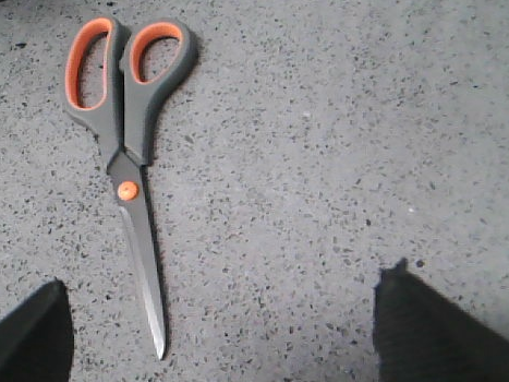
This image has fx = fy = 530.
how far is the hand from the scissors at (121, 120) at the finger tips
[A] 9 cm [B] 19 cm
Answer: [B]
